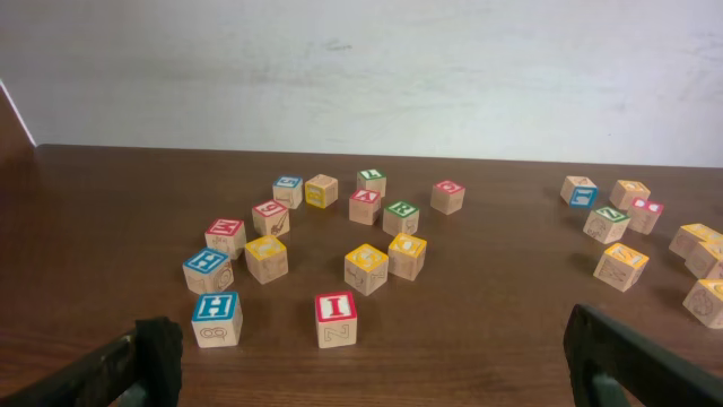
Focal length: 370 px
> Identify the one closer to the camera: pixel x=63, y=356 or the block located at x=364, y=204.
pixel x=63, y=356
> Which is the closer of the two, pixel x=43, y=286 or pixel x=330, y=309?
pixel x=330, y=309
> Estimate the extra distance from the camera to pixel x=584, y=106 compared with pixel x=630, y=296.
approx. 9.3 in
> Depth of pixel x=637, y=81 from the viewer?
approx. 22.3 in
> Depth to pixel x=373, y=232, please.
approx. 16.9 in
